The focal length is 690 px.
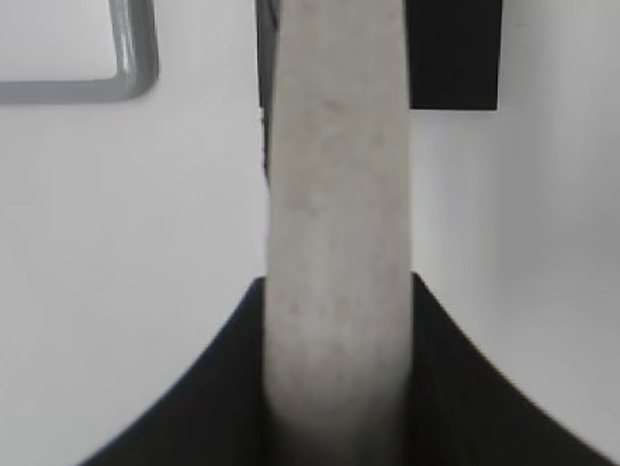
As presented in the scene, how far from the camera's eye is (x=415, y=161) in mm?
233

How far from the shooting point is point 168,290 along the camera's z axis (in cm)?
26.5

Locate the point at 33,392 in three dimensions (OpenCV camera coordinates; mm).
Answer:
(-111, 64, 291)

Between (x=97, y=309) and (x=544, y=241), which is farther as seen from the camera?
(x=97, y=309)

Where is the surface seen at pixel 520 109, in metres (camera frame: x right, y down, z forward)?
(0.069, -0.040, 0.221)

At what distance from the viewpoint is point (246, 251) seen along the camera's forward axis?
25.5 centimetres

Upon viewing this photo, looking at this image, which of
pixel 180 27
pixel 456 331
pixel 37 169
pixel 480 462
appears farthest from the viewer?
pixel 37 169

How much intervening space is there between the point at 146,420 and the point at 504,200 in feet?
0.58

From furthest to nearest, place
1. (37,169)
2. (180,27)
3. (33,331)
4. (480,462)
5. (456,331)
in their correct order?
(33,331)
(37,169)
(180,27)
(456,331)
(480,462)

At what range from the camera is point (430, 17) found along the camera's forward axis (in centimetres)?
21.1

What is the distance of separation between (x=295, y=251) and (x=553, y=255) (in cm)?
17.4

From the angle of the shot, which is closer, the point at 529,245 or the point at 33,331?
the point at 529,245

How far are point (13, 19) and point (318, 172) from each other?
0.630ft

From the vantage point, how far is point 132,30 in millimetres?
229

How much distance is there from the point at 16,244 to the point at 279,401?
0.21 m

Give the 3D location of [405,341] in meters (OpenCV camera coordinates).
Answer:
(0.012, 0.014, 0.091)

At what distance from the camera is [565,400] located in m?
0.26

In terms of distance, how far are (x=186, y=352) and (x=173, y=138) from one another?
84 millimetres

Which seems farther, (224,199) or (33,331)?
(33,331)

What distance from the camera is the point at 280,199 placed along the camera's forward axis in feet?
0.28

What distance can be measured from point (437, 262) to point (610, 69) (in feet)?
0.28

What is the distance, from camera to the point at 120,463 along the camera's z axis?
0.07 metres

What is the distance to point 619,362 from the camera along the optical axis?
9.69 inches
